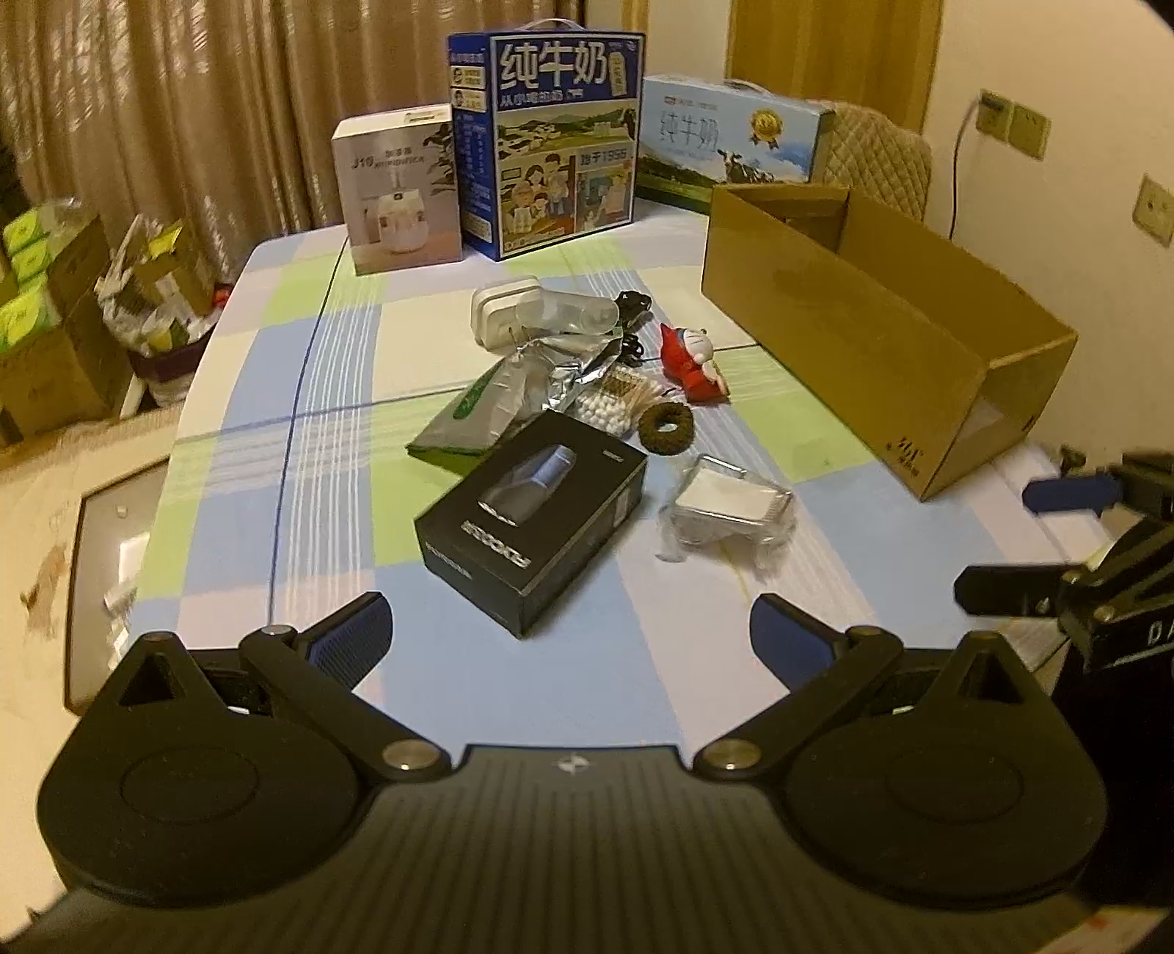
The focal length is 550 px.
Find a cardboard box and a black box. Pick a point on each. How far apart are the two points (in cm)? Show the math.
Cardboard box: at (923, 349), depth ≈ 31.7 cm
Black box: at (511, 534), depth ≈ 28.9 cm
Gap in the image plane ≈ 29.7 cm
Depth gap = 31.7 - 28.9 = 2.8 cm
Distance = √(gap in the image plane² + depth gap²) = √(29.7² + 2.8²) = 29.8 cm
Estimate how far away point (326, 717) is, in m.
0.07
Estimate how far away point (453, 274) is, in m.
0.59
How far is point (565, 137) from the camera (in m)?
0.56
